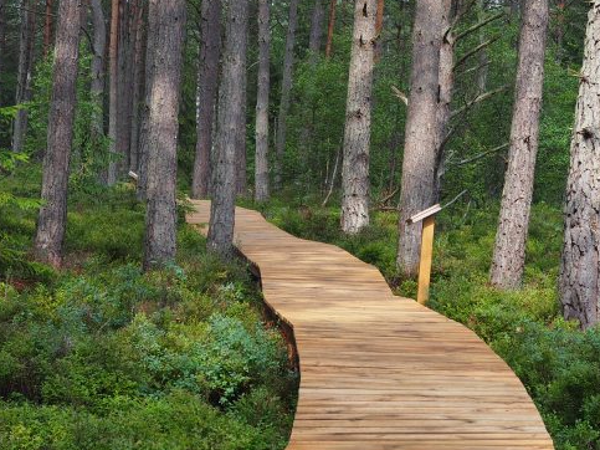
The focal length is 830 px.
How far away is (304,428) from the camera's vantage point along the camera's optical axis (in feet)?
22.3

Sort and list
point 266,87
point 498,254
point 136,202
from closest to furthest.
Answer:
point 498,254
point 136,202
point 266,87

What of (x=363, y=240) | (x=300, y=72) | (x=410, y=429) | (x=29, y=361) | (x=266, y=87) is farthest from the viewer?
(x=300, y=72)

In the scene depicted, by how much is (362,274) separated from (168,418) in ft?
21.8

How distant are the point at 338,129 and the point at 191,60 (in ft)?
51.9

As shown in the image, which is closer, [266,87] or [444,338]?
[444,338]

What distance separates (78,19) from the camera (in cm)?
1452

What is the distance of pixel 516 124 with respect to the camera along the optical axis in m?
13.1

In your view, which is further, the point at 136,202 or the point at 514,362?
the point at 136,202

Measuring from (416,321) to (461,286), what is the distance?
90.8 inches

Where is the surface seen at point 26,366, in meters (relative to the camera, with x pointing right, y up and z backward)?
(-2.83, -1.45, -8.76)

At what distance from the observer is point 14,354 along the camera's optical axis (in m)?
9.00

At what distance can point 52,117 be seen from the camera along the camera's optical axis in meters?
14.1

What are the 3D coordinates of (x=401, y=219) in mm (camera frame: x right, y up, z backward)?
(1777, 106, -14317)

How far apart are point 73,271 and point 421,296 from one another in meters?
5.78

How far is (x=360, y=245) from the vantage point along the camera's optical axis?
55.3 feet

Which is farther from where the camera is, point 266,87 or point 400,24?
point 400,24

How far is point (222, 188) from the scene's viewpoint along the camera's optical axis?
591 inches

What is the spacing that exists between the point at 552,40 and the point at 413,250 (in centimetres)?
1648

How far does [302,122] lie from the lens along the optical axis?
30.7 metres

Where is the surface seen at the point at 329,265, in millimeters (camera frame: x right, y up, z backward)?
(528, -694, -14460)

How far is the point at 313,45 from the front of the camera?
1196 inches

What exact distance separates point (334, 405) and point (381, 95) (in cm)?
2198
